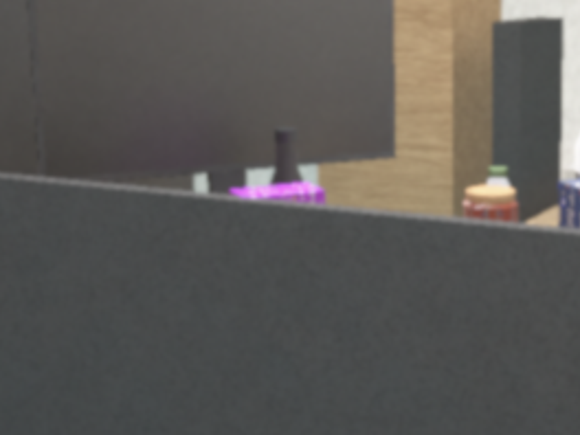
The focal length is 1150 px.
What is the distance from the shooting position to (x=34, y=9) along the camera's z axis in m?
1.624

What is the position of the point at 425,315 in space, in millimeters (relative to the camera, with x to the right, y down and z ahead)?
(130, 95, 1108)

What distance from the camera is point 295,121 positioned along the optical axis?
1.774 metres

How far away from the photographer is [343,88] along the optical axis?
70.45 inches

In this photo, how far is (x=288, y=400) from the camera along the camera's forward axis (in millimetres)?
1217

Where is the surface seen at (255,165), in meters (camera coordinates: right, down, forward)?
(-0.051, -0.079, 1.768)

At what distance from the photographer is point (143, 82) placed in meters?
1.690

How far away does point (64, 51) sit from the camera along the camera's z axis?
5.403 feet

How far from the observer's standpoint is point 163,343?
129.6 cm

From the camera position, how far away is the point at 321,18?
1756 mm

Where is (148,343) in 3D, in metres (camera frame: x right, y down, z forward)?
(-0.154, 0.139, 1.308)

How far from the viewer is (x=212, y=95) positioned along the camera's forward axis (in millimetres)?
1725

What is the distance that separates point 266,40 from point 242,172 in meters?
0.203
